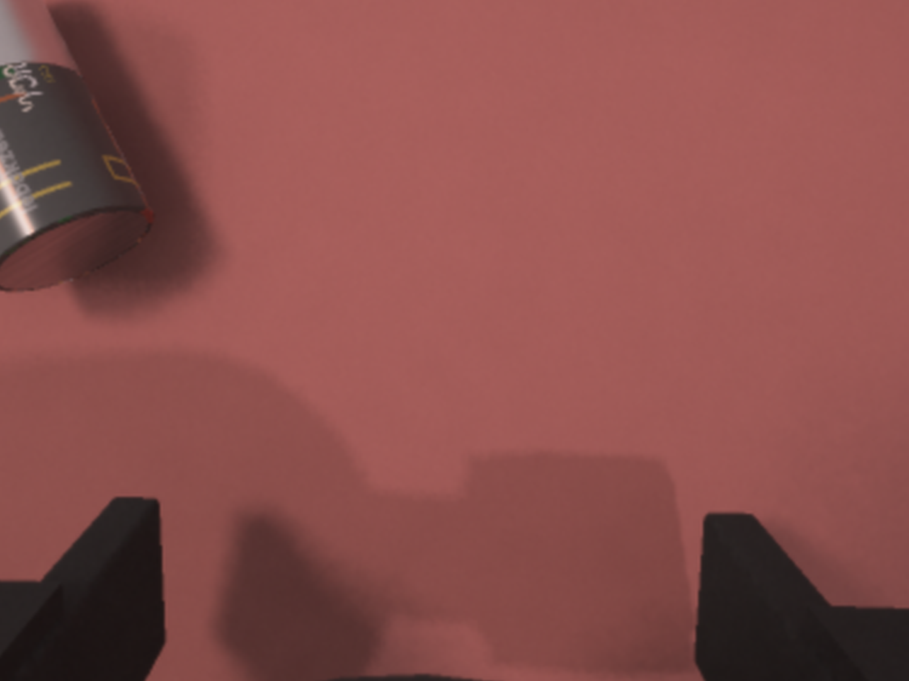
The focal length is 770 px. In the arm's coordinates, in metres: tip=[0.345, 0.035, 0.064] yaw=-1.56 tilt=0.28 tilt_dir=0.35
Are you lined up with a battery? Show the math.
Battery: pixel (3, 112)
Spot straight below the gripper: (435, 552)
Gap right in the picture ≈ -0.061 m
Gap up in the picture ≈ 0.065 m
Picture right, in the arm's axes = (cos(yaw), sin(yaw)) = (cos(-1.56), sin(-1.56)) = (0.011, -1.000)
Picture up, in the arm's axes = (-sin(yaw), cos(yaw)) = (1.000, 0.011)
Move = gap right × picture right + gap up × picture up = -0.061 × (0.011, -1.000) + 0.065 × (1.000, 0.011) = (0.064, 0.062) m
Target = tip + move = (0.345, 0.035) + (0.064, 0.062) = (0.409, 0.097) m
Length of the move = √(0.064² + 0.062²) = 0.089 m
Lined up (within 0.02 m)? 0.089 ≥ 0.02, so no
